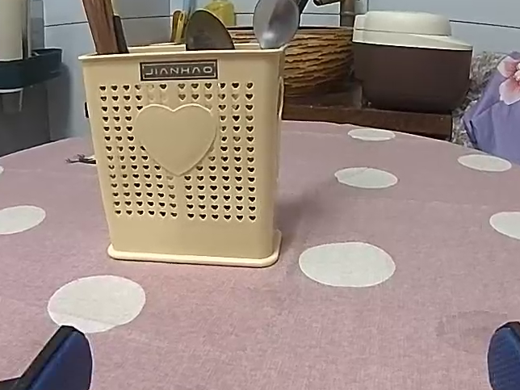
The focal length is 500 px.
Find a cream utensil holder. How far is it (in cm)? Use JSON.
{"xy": [182, 127], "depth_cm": 32.6}
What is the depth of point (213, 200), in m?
0.348
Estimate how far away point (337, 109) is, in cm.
94.3
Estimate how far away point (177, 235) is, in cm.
36.0
